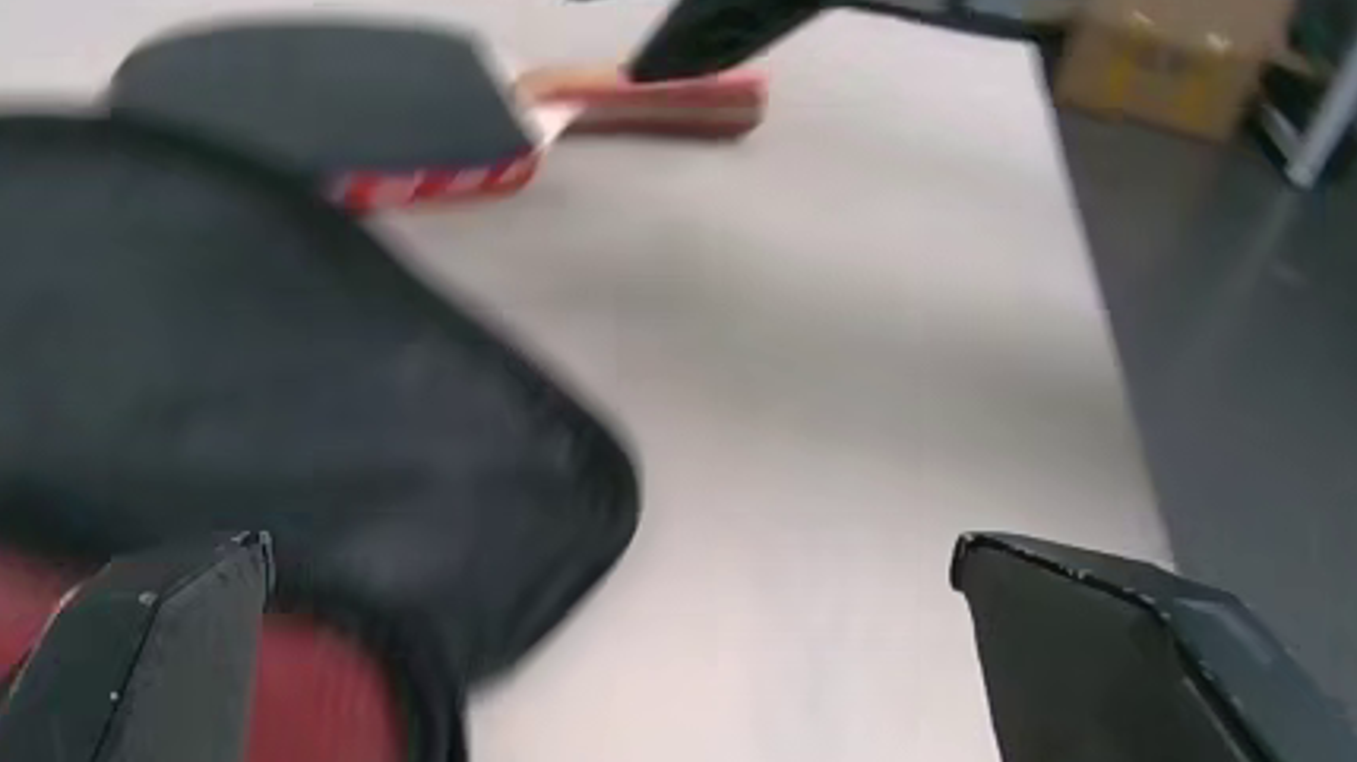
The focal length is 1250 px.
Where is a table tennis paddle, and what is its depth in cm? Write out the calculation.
Pixel: (476, 115)
Opposite edges: (111, 105), (746, 132)
Size in pixels = sqrt((746 - 111)^2 + (132 - 105)^2) = 636 px
Real size ≈ 24.7 cm
Distance = focal length * real size / size in pixels = 1250 * 24.7 / 636 = 48.5 cm
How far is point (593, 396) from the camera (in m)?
0.35
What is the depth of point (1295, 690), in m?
0.07
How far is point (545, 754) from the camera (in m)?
0.25
